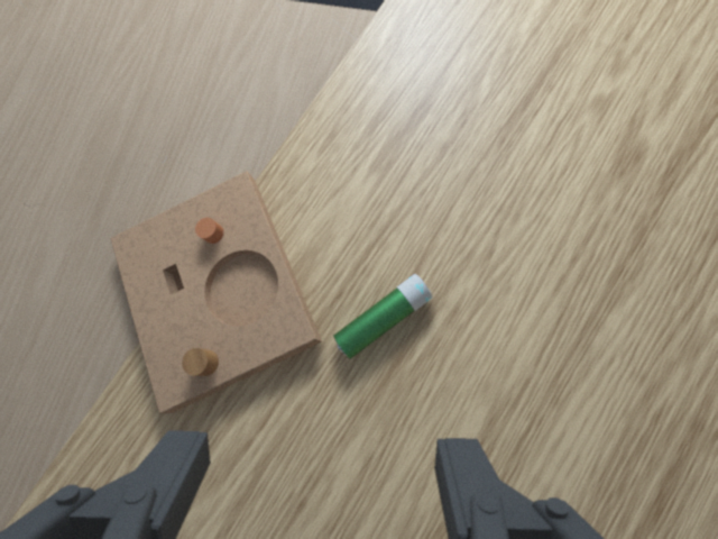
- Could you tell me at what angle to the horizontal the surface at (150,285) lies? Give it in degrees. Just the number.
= 0
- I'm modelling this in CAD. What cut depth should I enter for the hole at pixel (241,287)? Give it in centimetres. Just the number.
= 0.6
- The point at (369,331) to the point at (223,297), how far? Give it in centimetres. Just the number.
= 8.1
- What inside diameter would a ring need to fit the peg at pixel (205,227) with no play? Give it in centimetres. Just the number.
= 1.1
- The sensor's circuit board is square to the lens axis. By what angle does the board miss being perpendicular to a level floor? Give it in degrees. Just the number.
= 72
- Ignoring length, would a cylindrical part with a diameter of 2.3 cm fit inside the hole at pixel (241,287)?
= yep
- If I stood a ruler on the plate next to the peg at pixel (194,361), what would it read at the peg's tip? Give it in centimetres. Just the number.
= 1.2
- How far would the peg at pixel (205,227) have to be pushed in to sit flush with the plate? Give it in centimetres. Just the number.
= 0.9
